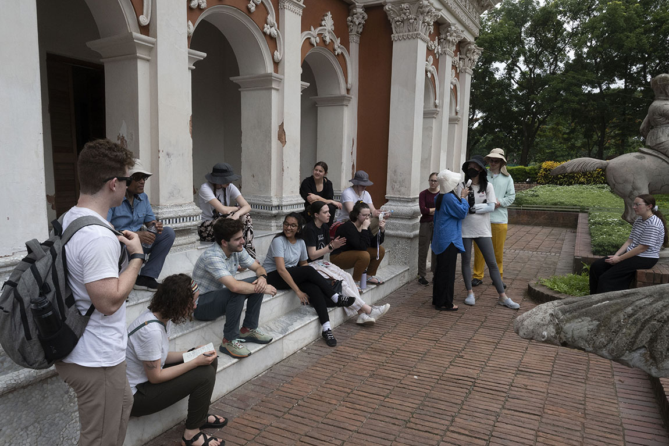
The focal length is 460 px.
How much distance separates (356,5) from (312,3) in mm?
1256

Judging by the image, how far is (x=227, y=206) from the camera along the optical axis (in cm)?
546

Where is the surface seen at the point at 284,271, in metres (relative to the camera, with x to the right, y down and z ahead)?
(-0.53, 0.52, 4.91)

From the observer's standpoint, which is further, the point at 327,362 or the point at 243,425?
the point at 327,362

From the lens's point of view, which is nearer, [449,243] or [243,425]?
[243,425]

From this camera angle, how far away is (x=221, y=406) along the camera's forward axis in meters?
3.68

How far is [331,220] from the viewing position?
6633 millimetres

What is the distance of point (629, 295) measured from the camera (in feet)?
7.13

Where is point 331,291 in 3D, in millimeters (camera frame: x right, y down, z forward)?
(-30, 771, 5211)

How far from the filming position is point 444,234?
20.1 ft

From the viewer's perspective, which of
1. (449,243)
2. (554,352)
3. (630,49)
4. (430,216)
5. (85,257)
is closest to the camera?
(85,257)

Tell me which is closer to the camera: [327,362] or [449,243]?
[327,362]

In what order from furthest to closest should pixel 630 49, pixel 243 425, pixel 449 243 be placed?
pixel 630 49 → pixel 449 243 → pixel 243 425

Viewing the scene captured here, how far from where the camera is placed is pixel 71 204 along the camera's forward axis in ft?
22.6

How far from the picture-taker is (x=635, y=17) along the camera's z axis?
23.1m

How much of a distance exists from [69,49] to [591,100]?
87.6 ft

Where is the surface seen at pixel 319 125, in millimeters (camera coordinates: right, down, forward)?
(-293, -1847, 8750)

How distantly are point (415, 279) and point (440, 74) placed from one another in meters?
4.83

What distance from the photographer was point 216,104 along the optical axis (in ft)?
29.1

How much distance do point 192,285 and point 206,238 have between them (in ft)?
8.85

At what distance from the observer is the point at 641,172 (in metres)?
6.72

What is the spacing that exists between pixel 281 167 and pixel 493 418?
4.45 metres

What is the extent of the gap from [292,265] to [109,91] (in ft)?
8.69
